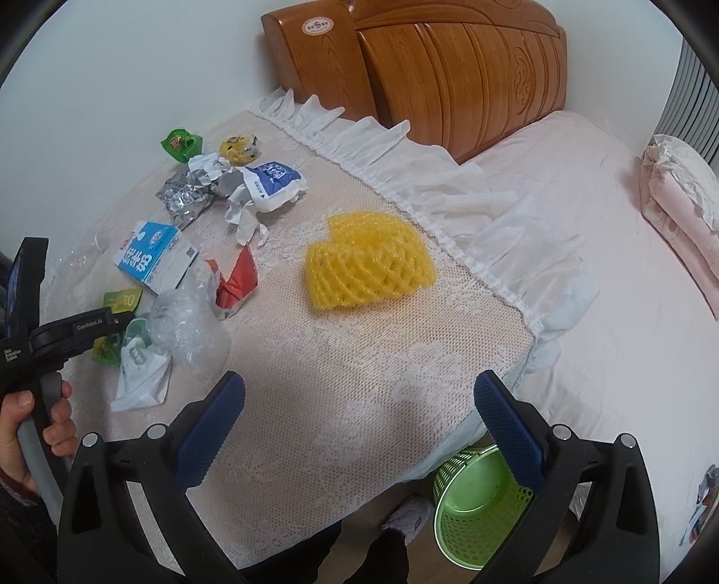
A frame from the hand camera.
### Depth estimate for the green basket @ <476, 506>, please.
501 millimeters

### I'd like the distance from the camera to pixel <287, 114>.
367 millimeters

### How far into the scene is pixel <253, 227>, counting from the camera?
239 millimeters

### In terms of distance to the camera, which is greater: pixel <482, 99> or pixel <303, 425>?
pixel <482, 99>

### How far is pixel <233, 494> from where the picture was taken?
146 millimeters

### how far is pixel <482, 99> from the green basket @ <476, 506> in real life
1060 millimeters

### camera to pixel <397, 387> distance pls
172 millimeters

